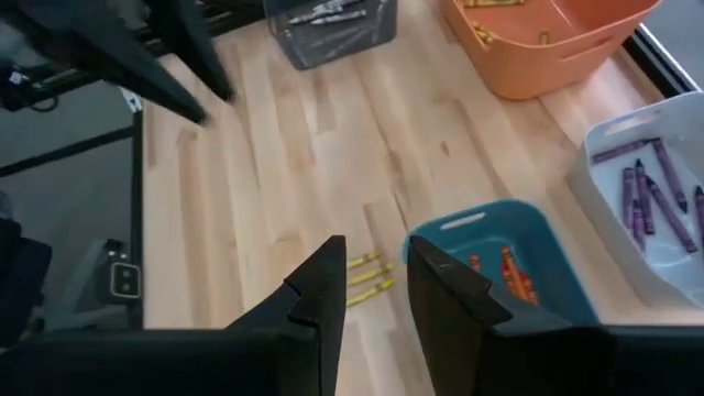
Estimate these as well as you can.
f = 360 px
Projected onto the approach axis, the distance from the fingertips to the white bin at (666, 120) comes to 30 cm.
In the gripper's forward direction, the gap from the tips to the purple stick at (680, 231) measures 25 cm.
Of the two candidates, the orange bin at (526, 67) and the teal bin at (507, 223), the one nearest the TCP is the teal bin.
